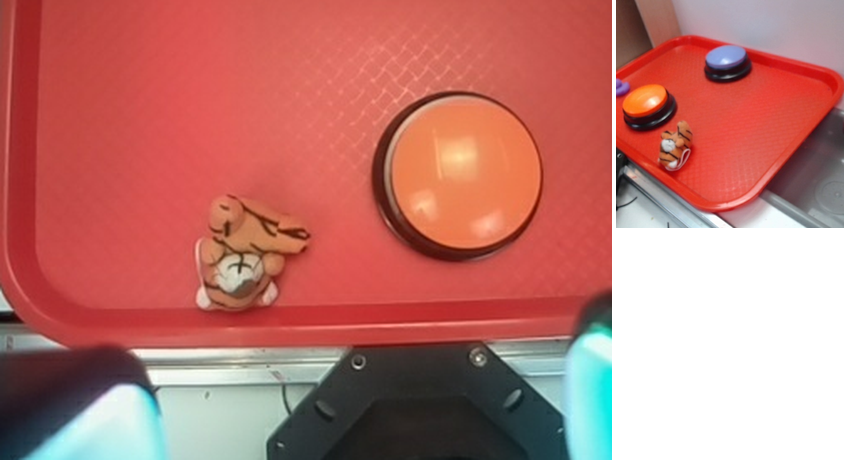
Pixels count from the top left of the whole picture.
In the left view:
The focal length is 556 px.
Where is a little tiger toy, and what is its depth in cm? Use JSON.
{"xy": [247, 250], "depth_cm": 27.9}
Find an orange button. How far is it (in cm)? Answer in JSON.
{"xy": [461, 173], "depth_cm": 26.5}
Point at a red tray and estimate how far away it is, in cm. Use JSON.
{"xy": [166, 22], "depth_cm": 30.3}
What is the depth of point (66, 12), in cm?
30.2
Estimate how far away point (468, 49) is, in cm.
30.4
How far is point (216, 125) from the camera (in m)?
0.299
